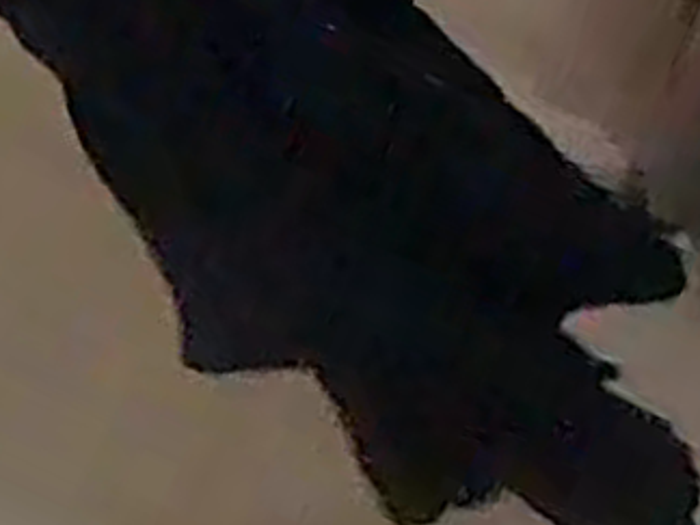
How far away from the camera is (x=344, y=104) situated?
16.93 inches

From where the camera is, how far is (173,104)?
0.425 meters

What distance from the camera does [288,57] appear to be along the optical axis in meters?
0.423

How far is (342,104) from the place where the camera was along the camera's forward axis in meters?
0.430

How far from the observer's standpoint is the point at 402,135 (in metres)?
0.434

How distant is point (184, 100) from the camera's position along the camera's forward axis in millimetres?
425

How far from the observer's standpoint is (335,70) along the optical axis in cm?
42.6

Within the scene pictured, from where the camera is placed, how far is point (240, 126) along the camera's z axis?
1.412 ft
